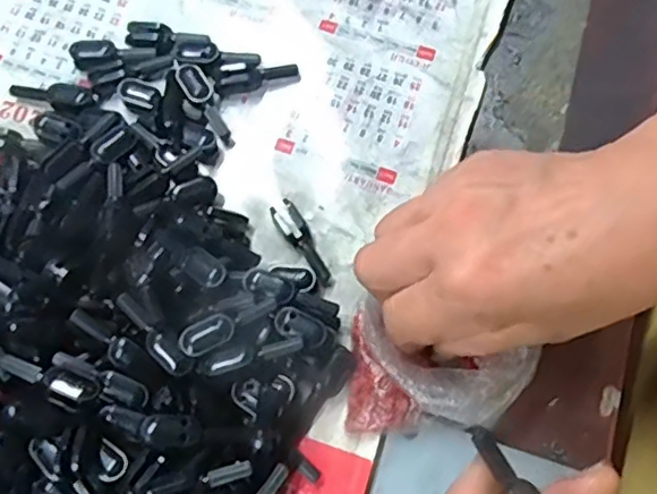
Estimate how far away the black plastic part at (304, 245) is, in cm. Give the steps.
Edge pixels: (275, 205), (328, 286)
True span ≈ 4.6 cm
Span in the image = sqrt((328 - 275)^2 + (286 - 205)^2) = 97 px
Focal length ≈ 650 px
Distance from the camera = focal length * true span / span in the image = 650 * 4.6 / 97 = 30.8 cm
